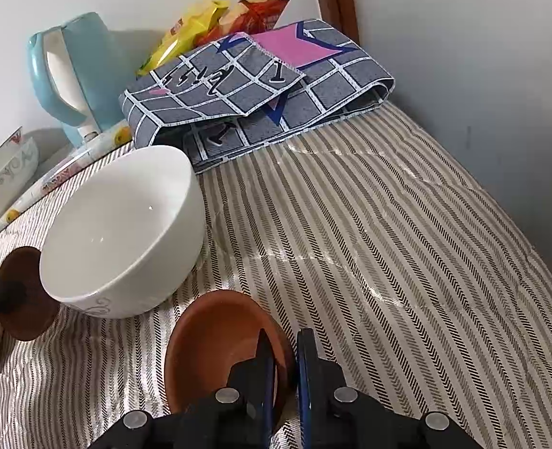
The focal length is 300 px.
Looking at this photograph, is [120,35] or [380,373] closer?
[380,373]

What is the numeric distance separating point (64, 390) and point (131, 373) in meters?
0.068

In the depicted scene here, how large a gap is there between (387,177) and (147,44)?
0.480 metres

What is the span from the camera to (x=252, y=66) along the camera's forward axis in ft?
0.943

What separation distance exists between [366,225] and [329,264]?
3.7cm

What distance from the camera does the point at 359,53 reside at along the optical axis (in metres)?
0.263

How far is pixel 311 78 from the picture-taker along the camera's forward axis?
27.3 centimetres

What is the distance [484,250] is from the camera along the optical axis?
0.149 m

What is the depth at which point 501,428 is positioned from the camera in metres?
0.085

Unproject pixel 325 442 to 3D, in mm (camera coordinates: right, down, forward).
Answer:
(11, 50, 55)

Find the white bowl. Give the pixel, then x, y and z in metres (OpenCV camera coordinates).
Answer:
(121, 232), at (-0.113, 0.003, 0.198)

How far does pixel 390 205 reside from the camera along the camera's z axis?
0.189m

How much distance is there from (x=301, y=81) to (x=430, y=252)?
0.210m

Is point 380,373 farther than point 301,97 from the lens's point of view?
No

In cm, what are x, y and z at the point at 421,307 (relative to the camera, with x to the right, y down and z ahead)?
(7.7, 4.2, 13.9)

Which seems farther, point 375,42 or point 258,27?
point 375,42

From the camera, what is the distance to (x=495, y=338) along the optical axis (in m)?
0.116

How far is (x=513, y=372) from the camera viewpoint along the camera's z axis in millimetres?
101
